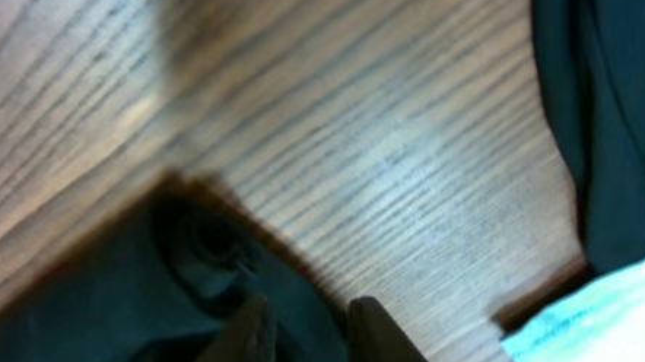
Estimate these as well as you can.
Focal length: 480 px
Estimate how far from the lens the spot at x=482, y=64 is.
149 millimeters.

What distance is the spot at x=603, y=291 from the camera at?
196 millimeters.

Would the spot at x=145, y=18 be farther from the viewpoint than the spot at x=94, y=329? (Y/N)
N.

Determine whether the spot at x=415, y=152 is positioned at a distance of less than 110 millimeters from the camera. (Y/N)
N.

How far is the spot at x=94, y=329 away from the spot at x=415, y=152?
120 millimeters.

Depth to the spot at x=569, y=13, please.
136 millimeters.

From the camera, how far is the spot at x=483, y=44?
145 millimeters.

